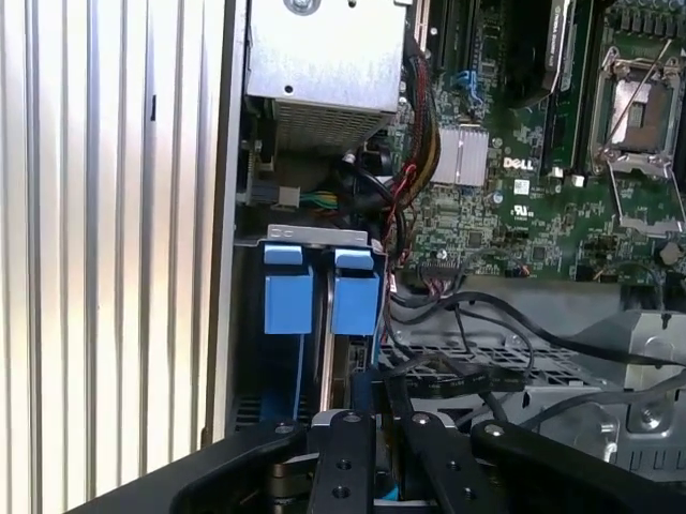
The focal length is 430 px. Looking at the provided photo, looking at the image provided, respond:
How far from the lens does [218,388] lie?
0.573 feet

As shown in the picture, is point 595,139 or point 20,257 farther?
point 595,139

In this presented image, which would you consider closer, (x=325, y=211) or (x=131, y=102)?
(x=325, y=211)

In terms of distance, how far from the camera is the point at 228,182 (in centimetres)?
16.5

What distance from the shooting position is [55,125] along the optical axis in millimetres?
301

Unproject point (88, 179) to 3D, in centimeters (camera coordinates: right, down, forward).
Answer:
(-18.6, -6.1, 30.9)

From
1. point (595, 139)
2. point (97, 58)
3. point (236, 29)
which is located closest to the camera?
point (236, 29)

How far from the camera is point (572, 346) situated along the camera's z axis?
319 mm

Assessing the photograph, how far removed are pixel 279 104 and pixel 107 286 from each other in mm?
223

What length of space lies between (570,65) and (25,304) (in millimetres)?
443

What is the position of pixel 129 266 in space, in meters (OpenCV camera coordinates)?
(-0.161, 0.003, 0.320)

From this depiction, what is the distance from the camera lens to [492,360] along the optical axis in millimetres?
324

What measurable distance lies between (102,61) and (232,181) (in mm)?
220

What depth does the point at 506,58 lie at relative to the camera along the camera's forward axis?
0.320 m

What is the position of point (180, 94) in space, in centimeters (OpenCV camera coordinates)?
(-12.1, -12.6, 31.5)

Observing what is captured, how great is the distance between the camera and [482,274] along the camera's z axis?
34.7cm

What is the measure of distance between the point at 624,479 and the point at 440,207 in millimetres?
270

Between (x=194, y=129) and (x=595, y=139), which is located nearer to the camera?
(x=194, y=129)

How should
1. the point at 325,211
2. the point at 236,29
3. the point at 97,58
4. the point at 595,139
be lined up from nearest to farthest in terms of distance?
the point at 236,29 → the point at 325,211 → the point at 97,58 → the point at 595,139

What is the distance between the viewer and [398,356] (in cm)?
32.1

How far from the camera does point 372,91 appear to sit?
17.3cm

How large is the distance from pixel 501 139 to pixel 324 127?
0.181 metres

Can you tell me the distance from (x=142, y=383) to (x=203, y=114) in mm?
214
